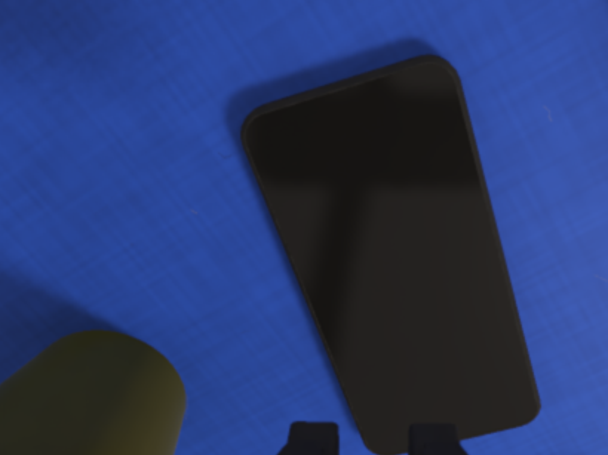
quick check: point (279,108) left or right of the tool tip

left

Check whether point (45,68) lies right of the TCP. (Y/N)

N

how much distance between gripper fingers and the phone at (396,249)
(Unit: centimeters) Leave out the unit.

8.1

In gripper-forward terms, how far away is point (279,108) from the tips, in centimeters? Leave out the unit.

8.2

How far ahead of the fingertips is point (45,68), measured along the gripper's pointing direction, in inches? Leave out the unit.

3.5

